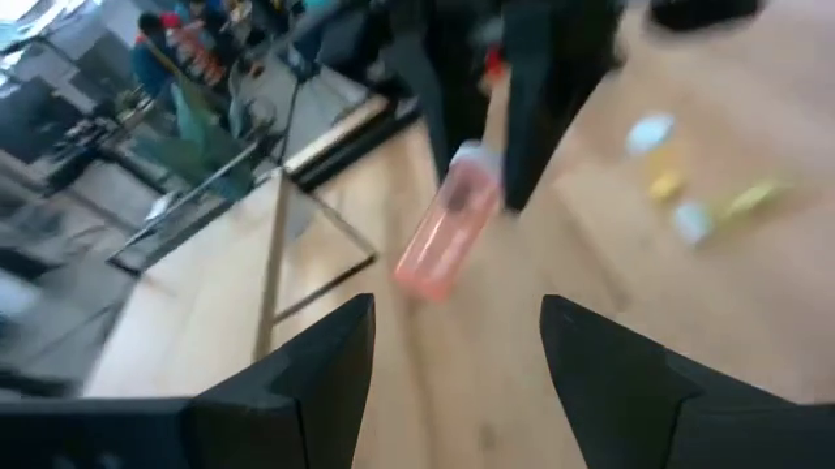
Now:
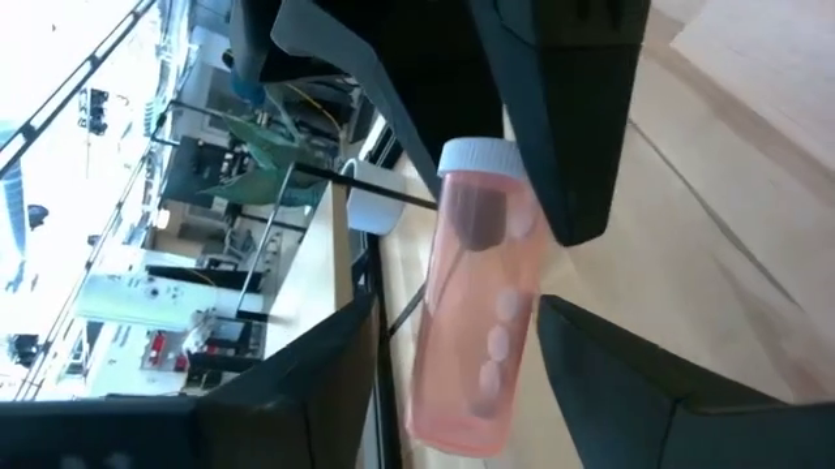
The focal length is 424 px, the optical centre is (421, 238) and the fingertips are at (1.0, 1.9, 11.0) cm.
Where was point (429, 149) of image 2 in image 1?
[449, 145]
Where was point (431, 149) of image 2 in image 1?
[449, 145]
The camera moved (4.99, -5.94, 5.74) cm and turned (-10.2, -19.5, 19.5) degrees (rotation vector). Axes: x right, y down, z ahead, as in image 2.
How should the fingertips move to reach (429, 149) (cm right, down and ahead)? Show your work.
Match in image 1: (449, 145)
Lens distortion: small
With the camera's turn undone = (449, 145) rotated by (10.2, 19.5, -19.5) degrees = (554, 21)
Parallax in y = 21 − 149 = -128 px
Pixels from centre = 21 − 238 = -217 px
Depth = (focal length × move down − pixels from centre × move ahead) / parallax = (424 × (-5.94) − (-217) × 5.74) / (-128) = (-2518.56 − (-1245.58)) / (-128) = -1272.98 / (-128) = 9.9 cm
Right of the camera = (x − centre x) × depth / focal length = (429 − 421) × 9.9 / 424 = 0.2 cm
Down from the camera = (y − centre y) × depth / focal length = (149 − 238) × 9.9 / 424 = -2.1 cm
From the fingertips = (right, down, depth) − fingertips = (0.2, -2.1, 9.9) − (1.0, 1.9, 11.0) = (-0.8, -4.0, -1.1) cm
Is that point where the fingertips would close? no
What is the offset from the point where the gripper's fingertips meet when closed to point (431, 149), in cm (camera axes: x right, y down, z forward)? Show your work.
Match in image 1: (449, 145)
Lens distortion: small
With the camera's turn undone = (449, 145) rotated by (10.2, 19.5, -19.5) degrees = (554, 21)
Parallax in y = 21 − 149 = -128 px
Pixels from centre = 21 − 238 = -217 px
Depth = (focal length × move down − pixels from centre × move ahead) / parallax = (424 × (-5.94) − (-217) × 5.74) / (-128) = (-2518.56 − (-1245.58)) / (-128) = -1272.98 / (-128) = 9.9 cm
Right of the camera = (x − centre x) × depth / focal length = (431 − 421) × 9.9 / 424 = 0.2 cm
Down from the camera = (y − centre y) × depth / focal length = (149 − 238) × 9.9 / 424 = -2.1 cm
From the fingertips = (right, down, depth) − fingertips = (0.2, -2.1, 9.9) − (1.0, 1.9, 11.0) = (-0.8, -4.0, -1.1) cm
Is that point where the fingertips would close? no
